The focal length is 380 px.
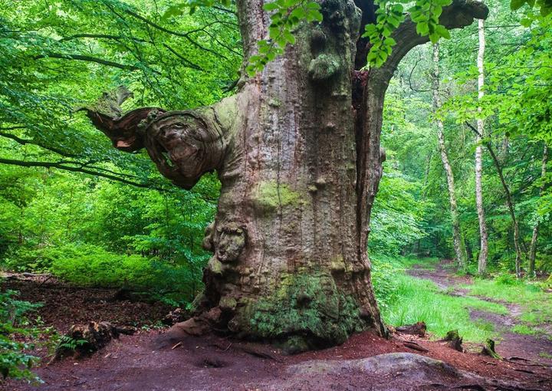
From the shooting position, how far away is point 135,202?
25.9ft

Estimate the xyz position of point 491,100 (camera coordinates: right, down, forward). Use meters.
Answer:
(3.62, -1.61, 6.39)

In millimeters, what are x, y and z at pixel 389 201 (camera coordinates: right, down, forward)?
(3042, 154, 10148)

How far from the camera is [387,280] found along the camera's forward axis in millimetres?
9930

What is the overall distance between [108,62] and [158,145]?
4168 mm

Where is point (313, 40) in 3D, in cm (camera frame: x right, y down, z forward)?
(37, -153, 374)

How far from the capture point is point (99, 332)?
10.8ft

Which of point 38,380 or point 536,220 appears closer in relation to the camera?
point 38,380

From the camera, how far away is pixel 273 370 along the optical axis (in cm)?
279

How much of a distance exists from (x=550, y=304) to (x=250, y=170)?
10346mm

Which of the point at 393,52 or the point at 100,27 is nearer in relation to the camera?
the point at 393,52

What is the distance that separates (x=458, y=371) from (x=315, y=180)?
6.31 feet

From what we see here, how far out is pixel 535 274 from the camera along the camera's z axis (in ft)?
50.5

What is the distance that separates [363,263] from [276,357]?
129 cm

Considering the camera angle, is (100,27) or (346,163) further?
(100,27)

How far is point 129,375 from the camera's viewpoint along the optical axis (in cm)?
271

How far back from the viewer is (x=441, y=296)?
1176 cm

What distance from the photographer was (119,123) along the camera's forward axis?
351cm

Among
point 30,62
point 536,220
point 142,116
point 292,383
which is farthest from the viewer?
point 536,220

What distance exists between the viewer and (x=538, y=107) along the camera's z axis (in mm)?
5328

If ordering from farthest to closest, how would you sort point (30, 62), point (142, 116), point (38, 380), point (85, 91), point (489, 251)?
point (489, 251)
point (85, 91)
point (30, 62)
point (142, 116)
point (38, 380)

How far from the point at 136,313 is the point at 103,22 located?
4.62 m

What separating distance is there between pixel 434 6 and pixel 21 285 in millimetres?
8190
